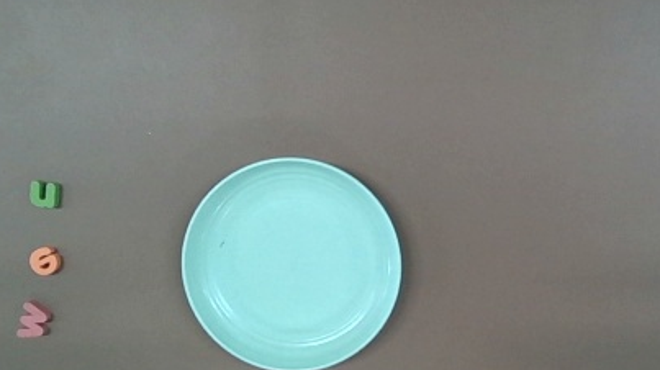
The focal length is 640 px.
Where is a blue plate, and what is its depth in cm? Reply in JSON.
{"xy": [290, 246], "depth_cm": 59.2}
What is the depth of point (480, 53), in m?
0.575
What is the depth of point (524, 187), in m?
0.590
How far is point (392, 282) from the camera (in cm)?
58.1
